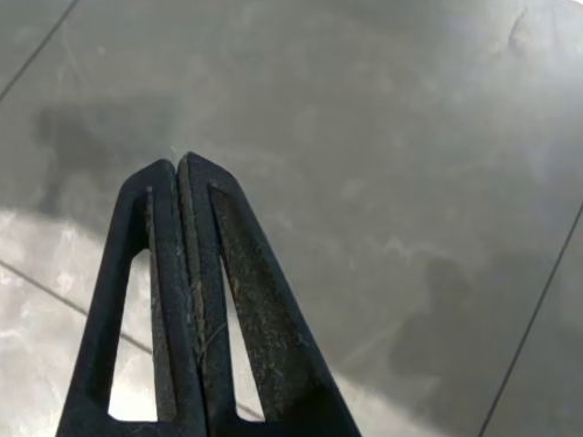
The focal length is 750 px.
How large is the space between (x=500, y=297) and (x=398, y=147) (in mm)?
177

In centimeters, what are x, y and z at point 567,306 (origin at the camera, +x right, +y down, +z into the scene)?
(24.7, 8.1, 76.5)

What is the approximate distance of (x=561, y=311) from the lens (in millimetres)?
762

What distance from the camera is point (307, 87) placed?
837 millimetres

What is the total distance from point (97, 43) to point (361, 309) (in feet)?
1.348

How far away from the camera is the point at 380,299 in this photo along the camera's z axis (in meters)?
0.748

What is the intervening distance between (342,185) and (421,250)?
9.9cm

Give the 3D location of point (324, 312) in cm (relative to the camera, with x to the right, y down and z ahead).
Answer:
(2.9, 8.9, 73.7)

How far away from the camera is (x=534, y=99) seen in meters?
0.853

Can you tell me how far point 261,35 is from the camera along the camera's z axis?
85.8 centimetres

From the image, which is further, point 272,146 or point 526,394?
point 272,146

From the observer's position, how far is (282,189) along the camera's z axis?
2.576 ft

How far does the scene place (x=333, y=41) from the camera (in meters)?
0.864

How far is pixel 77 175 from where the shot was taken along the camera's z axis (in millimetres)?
768

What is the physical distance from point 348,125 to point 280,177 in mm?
94

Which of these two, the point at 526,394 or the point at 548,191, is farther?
the point at 548,191

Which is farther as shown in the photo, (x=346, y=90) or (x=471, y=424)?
(x=346, y=90)

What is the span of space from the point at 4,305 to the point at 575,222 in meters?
0.560

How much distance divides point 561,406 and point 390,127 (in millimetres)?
306

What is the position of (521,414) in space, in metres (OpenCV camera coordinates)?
(0.196, 0.172, 0.720)

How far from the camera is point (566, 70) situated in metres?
0.870
